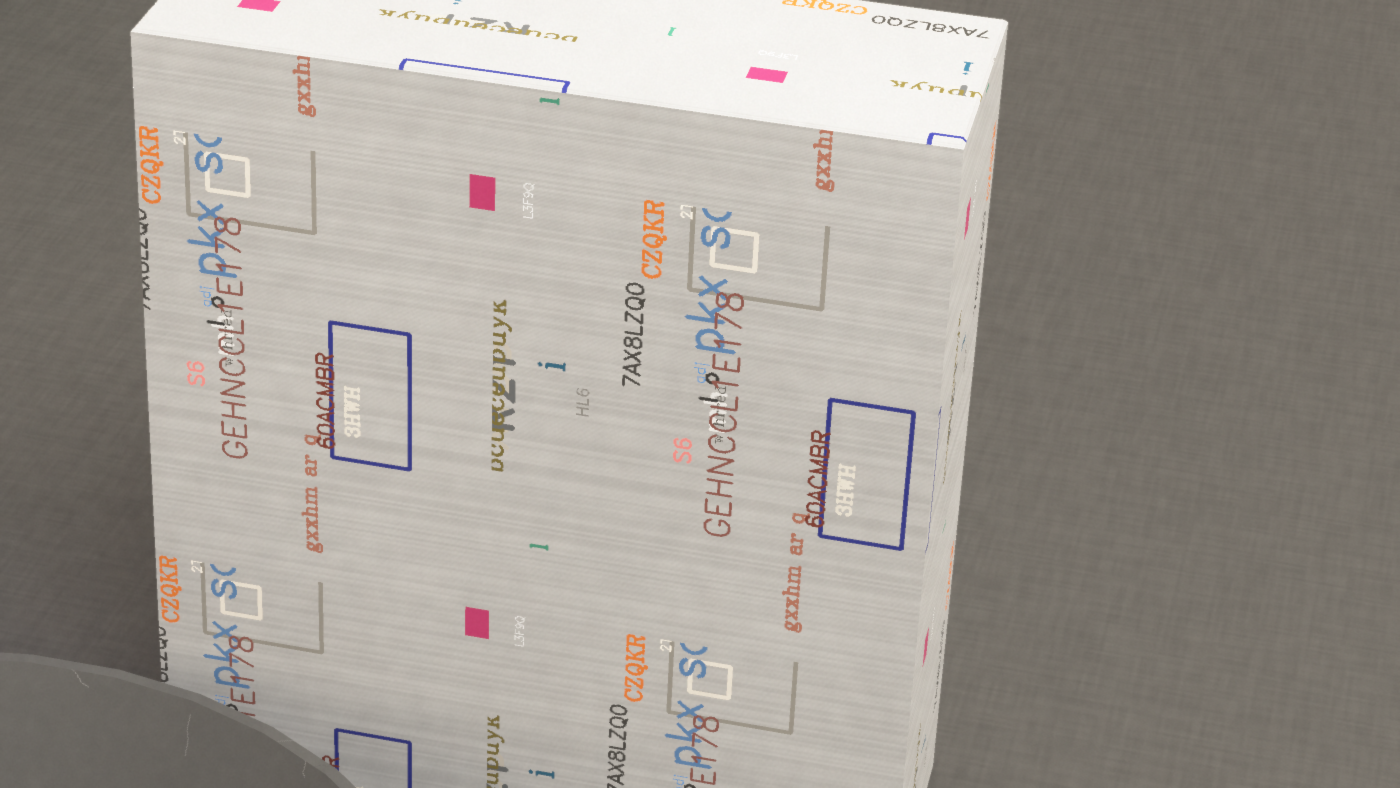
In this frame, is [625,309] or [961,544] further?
[961,544]

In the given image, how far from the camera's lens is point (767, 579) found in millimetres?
736

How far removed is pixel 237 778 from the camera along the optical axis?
2.486ft

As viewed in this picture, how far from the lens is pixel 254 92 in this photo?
70.2cm

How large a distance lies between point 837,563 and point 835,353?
0.171 feet

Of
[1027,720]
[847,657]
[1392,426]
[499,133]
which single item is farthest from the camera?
[1392,426]

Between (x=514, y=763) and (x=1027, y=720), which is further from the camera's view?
(x=1027, y=720)

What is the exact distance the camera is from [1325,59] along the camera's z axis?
1.179m

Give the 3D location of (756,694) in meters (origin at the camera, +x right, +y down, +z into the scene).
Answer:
(0.012, 0.066, 0.752)

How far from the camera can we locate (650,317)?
0.708 metres

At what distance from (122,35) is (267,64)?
47.1 cm

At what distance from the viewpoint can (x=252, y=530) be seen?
2.493ft

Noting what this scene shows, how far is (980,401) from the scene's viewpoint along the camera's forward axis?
0.975 meters

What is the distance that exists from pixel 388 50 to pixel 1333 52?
1.856ft

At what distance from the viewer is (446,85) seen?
69.1 centimetres

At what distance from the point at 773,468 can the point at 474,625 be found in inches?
3.33

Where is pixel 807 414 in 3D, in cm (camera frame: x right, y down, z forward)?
(2.3, 0.4, 71.2)

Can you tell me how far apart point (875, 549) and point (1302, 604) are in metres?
0.210

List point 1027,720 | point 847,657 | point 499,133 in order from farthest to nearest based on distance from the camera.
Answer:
point 1027,720 > point 847,657 > point 499,133

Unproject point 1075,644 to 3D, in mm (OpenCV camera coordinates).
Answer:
(97, 64, 875)

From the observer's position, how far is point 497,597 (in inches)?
29.69

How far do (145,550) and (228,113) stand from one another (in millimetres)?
217

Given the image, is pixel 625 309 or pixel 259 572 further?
pixel 259 572
